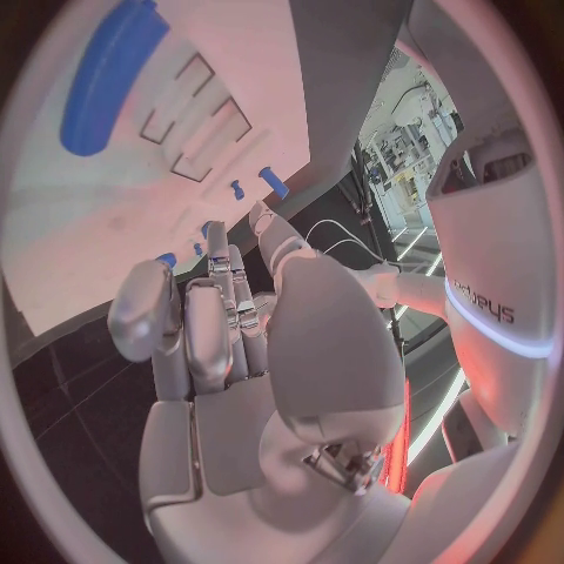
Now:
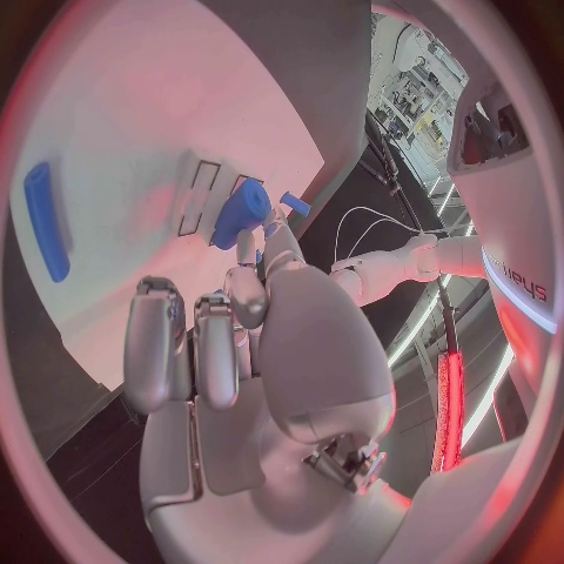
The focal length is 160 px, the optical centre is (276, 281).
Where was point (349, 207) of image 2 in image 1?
[322, 218]
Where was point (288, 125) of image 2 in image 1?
[300, 116]
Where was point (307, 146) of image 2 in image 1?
[305, 142]
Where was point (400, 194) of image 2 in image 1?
[369, 226]
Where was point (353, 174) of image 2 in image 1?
[330, 193]
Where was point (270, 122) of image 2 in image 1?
[290, 106]
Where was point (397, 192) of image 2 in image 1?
[367, 223]
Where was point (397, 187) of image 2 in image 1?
[368, 218]
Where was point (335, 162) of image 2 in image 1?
[319, 168]
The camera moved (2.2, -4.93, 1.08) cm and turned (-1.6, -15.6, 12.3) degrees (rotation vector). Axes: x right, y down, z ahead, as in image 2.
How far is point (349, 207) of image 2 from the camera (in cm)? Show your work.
Match in image 1: (322, 218)
Lens distortion: too large to triangulate
Estimated depth ~ 60.1 cm
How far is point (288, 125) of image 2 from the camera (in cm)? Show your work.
Match in image 1: (300, 116)
Lens distortion: too large to triangulate
Estimated depth ~ 13.3 cm
